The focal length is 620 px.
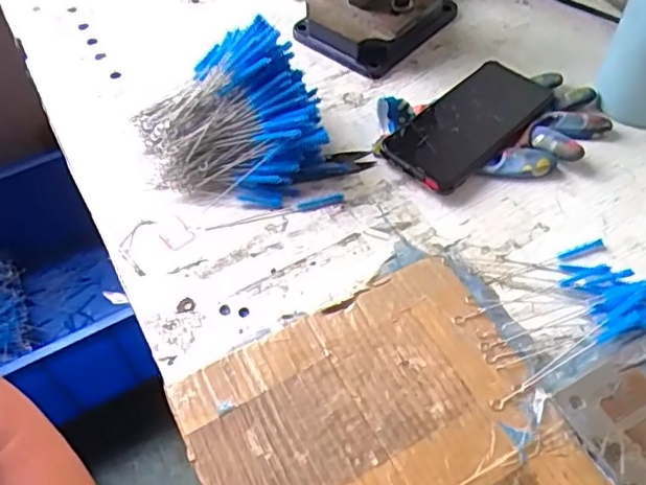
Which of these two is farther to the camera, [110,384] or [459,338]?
[110,384]

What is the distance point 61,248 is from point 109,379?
0.32 m

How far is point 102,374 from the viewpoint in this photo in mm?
1019

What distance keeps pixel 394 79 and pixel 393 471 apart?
1.225 ft

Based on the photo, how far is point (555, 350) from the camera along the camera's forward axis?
426 millimetres

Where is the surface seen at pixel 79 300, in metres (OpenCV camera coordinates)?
(-0.476, 0.114, 1.219)

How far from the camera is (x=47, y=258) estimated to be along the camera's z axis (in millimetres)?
1233

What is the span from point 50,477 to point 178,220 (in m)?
0.23

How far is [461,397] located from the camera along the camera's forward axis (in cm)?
40.9

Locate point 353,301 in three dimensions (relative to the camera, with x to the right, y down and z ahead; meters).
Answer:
(0.022, 0.043, 0.454)

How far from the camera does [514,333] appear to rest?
43.4cm

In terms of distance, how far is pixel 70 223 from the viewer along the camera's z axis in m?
1.15

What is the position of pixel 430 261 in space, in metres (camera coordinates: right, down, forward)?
(0.082, 0.015, 0.474)

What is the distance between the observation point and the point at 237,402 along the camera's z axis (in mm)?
414

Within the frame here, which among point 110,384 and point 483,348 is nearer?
point 483,348

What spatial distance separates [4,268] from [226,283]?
2.732 ft

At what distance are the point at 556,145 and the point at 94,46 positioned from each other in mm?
454

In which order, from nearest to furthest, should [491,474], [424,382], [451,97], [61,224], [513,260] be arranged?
1. [491,474]
2. [424,382]
3. [513,260]
4. [451,97]
5. [61,224]

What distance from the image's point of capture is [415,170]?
20.26 inches

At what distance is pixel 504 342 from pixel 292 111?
0.24m

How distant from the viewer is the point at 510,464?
1.255 ft

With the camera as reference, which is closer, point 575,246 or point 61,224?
point 575,246

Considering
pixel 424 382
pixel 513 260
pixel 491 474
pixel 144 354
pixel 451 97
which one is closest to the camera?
pixel 491 474
